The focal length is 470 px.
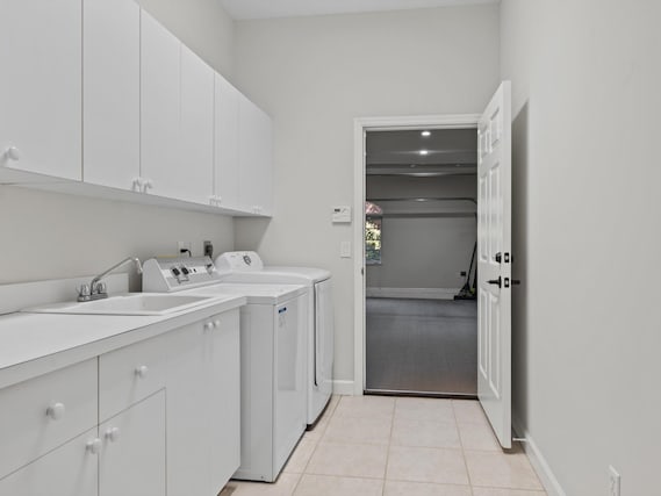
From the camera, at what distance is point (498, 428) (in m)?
2.68

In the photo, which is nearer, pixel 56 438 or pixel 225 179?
pixel 56 438

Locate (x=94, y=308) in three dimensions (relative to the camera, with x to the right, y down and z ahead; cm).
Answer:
(-94, 24, 191)

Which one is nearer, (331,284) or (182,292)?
(182,292)

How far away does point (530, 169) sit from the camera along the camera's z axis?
253 centimetres

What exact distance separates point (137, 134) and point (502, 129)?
1.88 metres

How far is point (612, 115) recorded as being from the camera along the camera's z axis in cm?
150

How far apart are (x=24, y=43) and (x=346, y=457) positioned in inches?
91.1

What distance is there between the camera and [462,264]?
10.1m

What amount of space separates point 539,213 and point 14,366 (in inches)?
87.7

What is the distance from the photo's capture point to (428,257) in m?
10.2

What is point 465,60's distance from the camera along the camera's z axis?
3.53 metres

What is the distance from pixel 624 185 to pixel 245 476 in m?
2.06

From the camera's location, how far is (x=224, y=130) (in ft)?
9.34

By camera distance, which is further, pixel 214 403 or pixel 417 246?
pixel 417 246

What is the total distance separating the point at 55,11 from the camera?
1499mm

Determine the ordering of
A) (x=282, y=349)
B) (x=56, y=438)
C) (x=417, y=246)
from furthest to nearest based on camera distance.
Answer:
(x=417, y=246) → (x=282, y=349) → (x=56, y=438)

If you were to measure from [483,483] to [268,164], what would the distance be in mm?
2593

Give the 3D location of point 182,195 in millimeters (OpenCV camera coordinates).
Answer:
(-731, -260, 2356)

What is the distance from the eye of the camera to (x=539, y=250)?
2.35 meters

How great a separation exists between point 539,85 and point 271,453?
7.43 ft

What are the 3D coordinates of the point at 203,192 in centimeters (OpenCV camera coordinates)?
(-69, -30, 258)

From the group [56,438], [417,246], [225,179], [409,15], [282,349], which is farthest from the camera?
[417,246]
